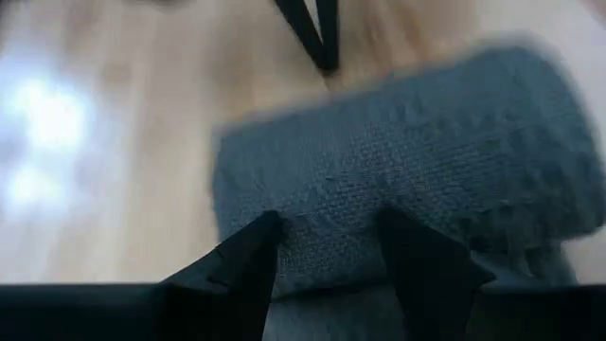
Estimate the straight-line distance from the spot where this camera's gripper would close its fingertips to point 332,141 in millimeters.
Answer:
31

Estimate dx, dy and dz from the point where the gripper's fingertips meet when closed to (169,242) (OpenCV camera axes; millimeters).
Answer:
(-83, 18, 53)

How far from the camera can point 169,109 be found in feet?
0.69

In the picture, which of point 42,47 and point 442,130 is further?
point 42,47

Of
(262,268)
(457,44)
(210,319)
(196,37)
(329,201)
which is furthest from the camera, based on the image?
(196,37)

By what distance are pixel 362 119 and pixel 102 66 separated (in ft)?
0.82

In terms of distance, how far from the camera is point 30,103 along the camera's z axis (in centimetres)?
25.9

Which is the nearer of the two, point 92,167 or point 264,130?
point 264,130

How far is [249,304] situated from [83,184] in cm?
18.8

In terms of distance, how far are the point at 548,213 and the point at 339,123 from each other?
73mm

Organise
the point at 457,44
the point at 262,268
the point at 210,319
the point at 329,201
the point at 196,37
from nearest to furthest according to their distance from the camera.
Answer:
the point at 210,319 → the point at 262,268 → the point at 329,201 → the point at 457,44 → the point at 196,37

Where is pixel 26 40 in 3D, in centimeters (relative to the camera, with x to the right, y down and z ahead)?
(-29.0, -13.9, 31.6)

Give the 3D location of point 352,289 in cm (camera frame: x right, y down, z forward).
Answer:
(1.6, 4.0, 10.5)

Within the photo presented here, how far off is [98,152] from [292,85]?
0.461 ft

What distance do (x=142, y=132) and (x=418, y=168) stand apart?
183 mm

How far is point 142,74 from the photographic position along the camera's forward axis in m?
0.24

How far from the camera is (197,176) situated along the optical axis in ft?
0.58

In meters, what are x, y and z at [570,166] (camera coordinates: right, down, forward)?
(0.082, -0.002, 0.093)

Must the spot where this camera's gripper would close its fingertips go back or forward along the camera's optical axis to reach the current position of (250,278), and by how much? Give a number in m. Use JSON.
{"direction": "back", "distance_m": 0.042}

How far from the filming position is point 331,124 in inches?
4.62

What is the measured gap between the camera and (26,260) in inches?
7.14

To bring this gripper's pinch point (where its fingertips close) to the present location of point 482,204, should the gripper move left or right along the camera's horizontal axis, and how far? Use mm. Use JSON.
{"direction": "right", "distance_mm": 46}

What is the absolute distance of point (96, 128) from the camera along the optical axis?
0.726 ft

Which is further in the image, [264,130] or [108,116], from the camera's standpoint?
[108,116]

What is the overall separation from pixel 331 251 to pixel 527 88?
0.09 meters

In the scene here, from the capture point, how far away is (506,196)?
0.314 feet

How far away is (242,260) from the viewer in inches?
2.66
